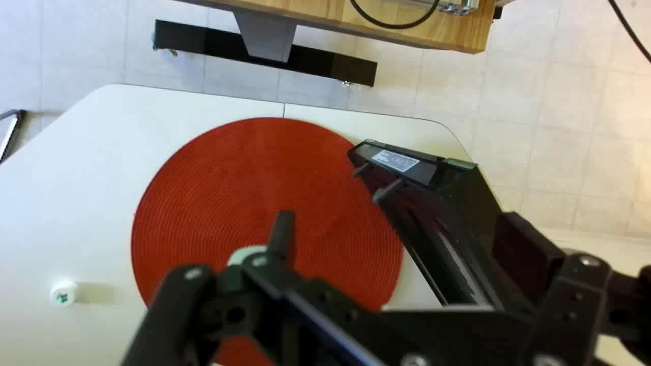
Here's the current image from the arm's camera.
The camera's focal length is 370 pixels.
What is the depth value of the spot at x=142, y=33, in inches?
Approx. 44.3 inches
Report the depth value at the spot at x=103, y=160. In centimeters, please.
Approx. 47.9 centimeters
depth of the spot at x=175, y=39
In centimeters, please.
Approx. 102.6 centimeters
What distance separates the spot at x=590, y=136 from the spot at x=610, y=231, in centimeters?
Approx. 41.2 centimeters
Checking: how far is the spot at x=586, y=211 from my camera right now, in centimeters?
Approx. 150.4 centimeters
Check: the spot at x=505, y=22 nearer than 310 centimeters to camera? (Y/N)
Y
